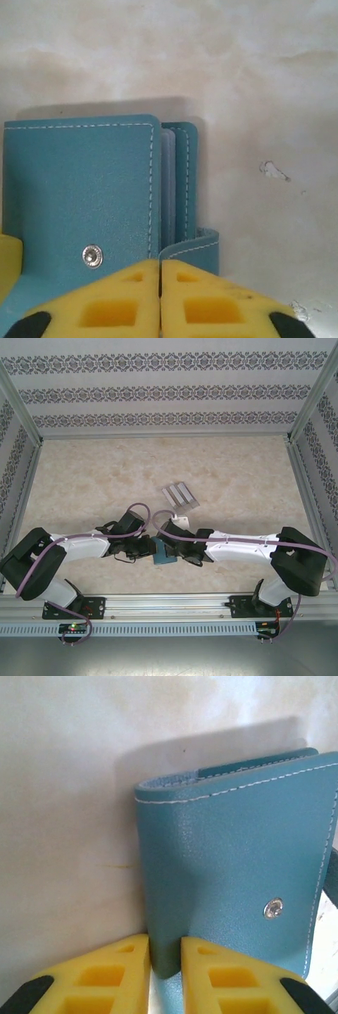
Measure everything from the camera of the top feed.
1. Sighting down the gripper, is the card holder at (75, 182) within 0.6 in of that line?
Nope
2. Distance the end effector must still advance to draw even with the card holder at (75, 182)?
That'd be 1.5 in.
